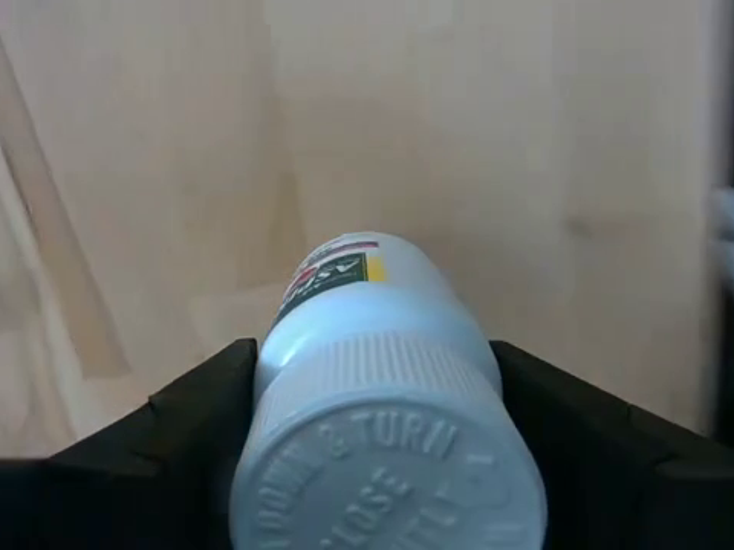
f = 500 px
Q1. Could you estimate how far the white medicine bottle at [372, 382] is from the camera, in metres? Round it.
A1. Its depth is about 0.06 m.

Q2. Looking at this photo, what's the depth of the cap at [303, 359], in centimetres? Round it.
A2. Roughly 7 cm.

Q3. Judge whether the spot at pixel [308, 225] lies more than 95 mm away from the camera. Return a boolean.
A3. True

